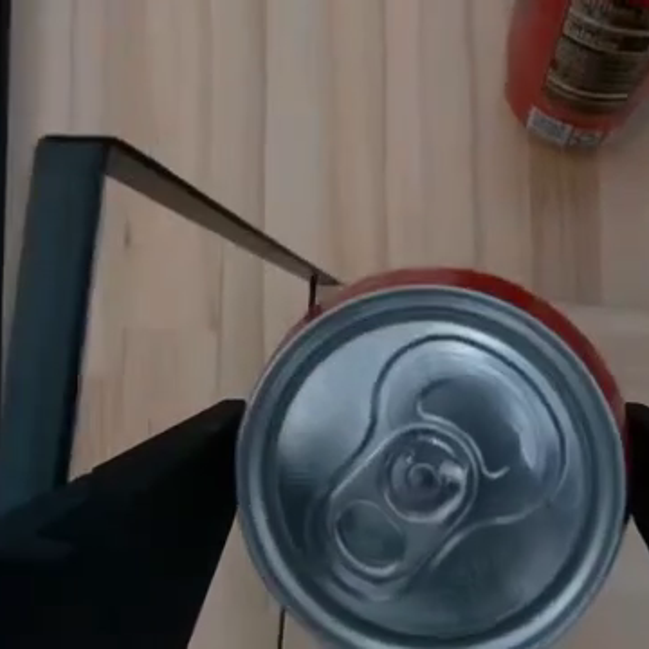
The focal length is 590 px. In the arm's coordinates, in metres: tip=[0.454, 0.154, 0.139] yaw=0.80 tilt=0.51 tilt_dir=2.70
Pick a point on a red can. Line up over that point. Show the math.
Red can: at (435, 478)
Going straight down, the gripper lands at: (438, 432)
Error right in the picture ~ 0.002 m
Error up in the picture ~ -0.005 m
Picture right, in the arm's axes = (cos(yaw), sin(yaw)) = (cos(0.80), sin(0.80)) = (0.697, 0.717)
Picture up, in the arm's axes = (-sin(yaw), cos(yaw)) = (-0.717, 0.697)
Move = error right * picture right + error up * picture up = 0.002 * (0.697, 0.717) + (-0.005) * (-0.717, 0.697) = (0.005, -0.002) m
New position = tip + move = (0.454, 0.154) + (0.005, -0.002) = (0.459, 0.152) m
Distance to move = sqrt(0.005**2 + (-0.002)**2) = 0.005 m
Lined up to begin with (within 0.02 m)? 0.005 < 0.02, so yes
